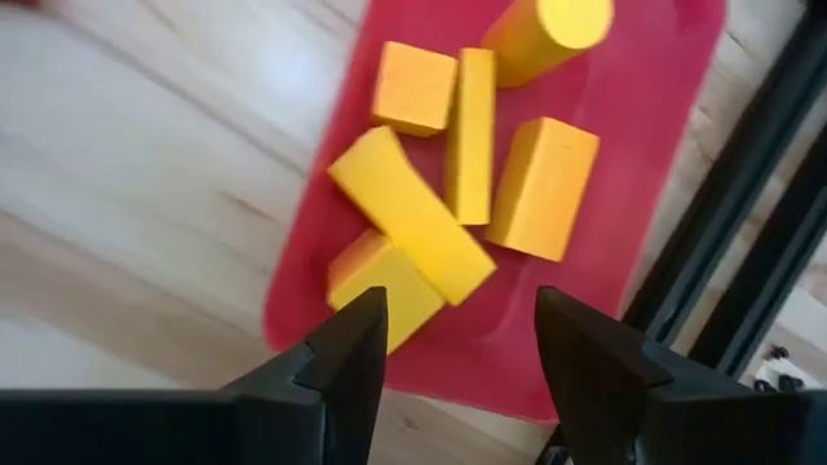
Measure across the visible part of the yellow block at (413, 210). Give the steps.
Actual size ≈ 7.3 cm
Endpoints: (354, 145), (480, 284)
Apparent size = √((480 − 354)² + (284 − 145)²) = 188 px
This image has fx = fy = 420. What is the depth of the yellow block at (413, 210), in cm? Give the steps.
Depth = focal length × actual size ÷ apparent size = 420 × 7.3 ÷ 188 = 16.3 cm
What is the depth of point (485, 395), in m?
0.161
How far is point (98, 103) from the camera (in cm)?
17.0
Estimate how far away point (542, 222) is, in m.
0.188
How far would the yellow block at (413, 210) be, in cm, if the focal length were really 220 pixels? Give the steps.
Depth = focal length × actual size ÷ apparent size = 220 × 7.3 ÷ 188 = 8.5 cm
